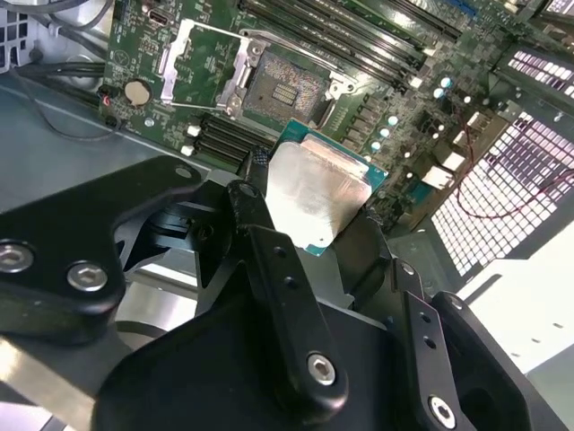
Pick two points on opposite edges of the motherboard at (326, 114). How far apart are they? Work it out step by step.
Actual size ≈ 33.4 cm
Opposite edges: (102, 114), (492, 114)
Apparent size = 492 - 102 = 390 px
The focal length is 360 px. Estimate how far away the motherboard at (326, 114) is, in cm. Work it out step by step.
Distance = focal length * actual size / apparent size = 360 * 33.4 / 390 = 30.8 cm
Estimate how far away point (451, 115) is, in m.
0.30
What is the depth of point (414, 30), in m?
0.27
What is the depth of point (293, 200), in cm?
14.4
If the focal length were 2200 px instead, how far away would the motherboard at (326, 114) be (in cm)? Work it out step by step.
Distance = focal length * actual size / apparent size = 2200 * 33.4 / 390 = 188.4 cm
